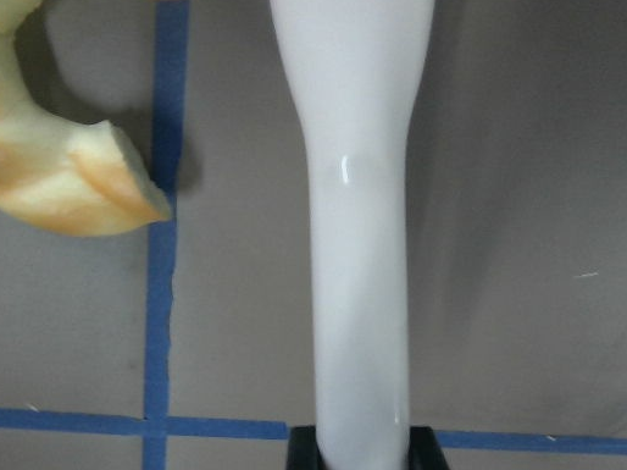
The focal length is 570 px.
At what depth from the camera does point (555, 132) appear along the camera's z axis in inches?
7.97

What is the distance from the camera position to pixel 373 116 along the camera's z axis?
0.13 m

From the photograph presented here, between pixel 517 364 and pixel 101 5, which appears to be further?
pixel 517 364

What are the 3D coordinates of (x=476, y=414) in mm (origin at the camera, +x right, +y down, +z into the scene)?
(72, 80, 248)

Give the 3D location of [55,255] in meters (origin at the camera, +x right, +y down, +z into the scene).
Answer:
(-0.093, 0.007, 0.204)

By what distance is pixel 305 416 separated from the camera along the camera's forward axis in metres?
0.24

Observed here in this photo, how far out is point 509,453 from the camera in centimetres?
25.8

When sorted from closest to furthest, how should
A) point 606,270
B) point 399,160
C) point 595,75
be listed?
point 399,160 < point 595,75 < point 606,270

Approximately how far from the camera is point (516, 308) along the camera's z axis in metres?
0.23

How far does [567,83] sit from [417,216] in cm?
6.8

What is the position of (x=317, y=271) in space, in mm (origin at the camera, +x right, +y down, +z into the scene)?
(1, 9, 135)

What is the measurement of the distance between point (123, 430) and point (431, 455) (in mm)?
148

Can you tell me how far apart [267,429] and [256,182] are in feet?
0.36

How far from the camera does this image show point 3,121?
0.529 feet

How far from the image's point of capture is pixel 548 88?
196mm

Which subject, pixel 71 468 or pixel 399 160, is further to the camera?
pixel 71 468

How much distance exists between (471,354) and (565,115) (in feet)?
0.33

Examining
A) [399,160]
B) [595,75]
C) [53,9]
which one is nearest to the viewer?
[399,160]

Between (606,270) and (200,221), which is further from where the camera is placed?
(606,270)

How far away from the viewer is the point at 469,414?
247 mm

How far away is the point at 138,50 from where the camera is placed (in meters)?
0.18

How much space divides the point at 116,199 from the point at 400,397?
10.2 cm
